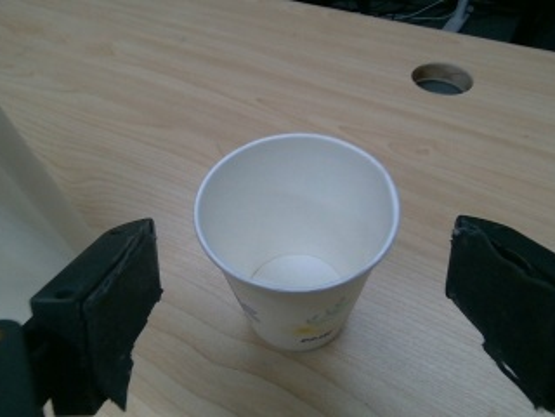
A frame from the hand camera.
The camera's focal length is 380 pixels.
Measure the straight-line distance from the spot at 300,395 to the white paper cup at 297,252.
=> 7.1 cm
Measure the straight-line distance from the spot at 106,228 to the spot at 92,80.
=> 18.4 cm
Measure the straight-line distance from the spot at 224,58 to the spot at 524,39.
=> 75.7 cm
